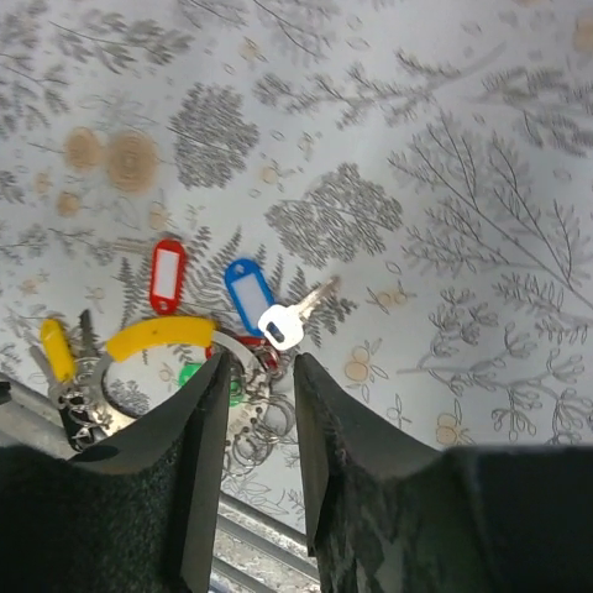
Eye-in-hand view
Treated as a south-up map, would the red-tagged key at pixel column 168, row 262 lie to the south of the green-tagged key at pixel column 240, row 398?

yes

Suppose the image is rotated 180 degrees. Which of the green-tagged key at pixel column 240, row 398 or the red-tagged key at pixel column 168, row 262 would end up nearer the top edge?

the green-tagged key

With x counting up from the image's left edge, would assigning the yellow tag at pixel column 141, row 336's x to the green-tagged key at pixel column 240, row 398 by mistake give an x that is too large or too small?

too small

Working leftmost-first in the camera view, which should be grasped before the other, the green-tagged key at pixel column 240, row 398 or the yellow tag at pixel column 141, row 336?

the yellow tag

